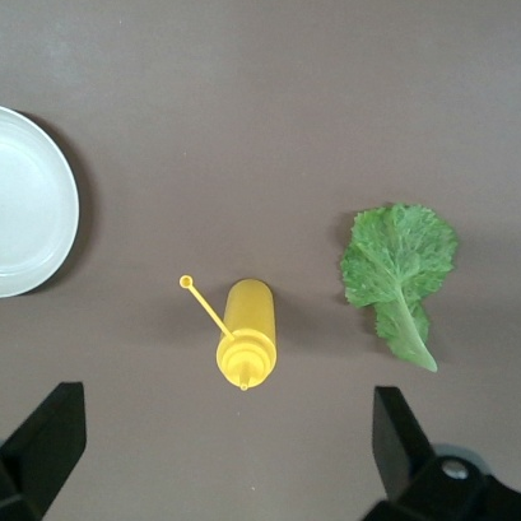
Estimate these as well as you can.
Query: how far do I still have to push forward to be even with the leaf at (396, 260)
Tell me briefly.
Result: About 32.8 centimeters, forward only.
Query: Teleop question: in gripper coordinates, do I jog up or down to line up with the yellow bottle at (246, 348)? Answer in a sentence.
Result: Move down.
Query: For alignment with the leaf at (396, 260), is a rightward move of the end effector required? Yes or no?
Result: Yes.
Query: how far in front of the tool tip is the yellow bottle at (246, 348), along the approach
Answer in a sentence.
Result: That'd be 21.0 centimeters.
